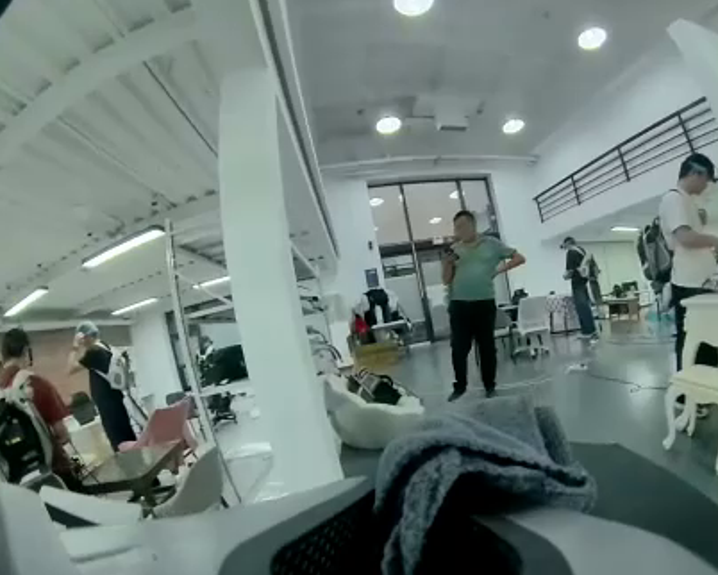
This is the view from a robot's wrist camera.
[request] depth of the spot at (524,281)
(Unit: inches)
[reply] Roughly 254 inches.
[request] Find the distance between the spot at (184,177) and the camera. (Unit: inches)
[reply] It's 99 inches away.
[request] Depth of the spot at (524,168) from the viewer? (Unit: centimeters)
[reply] 685 centimeters from the camera.
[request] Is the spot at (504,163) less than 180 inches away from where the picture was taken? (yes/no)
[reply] No.
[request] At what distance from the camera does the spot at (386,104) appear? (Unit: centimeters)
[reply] It's roughly 581 centimeters from the lens.
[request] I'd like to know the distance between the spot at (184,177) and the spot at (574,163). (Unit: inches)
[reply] Estimated: 298 inches.
